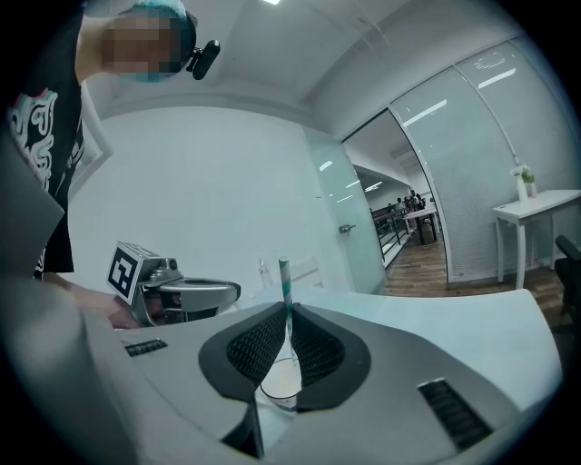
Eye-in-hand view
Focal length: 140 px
larger camera distance the surface at (191, 282) or the surface at (277, 226) - the surface at (277, 226)
distance camera to the surface at (328, 301) - 52.4 centimeters
camera-to-surface at (409, 254) distance - 229.9 centimeters
